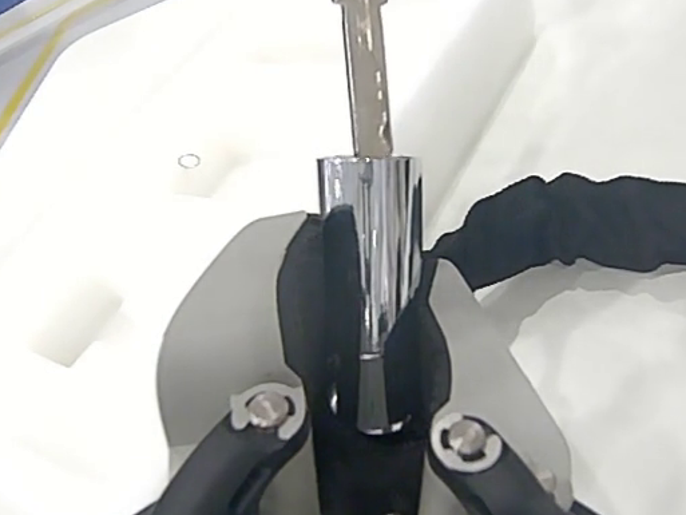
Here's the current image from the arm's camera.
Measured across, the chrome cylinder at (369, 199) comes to 0.6 in.
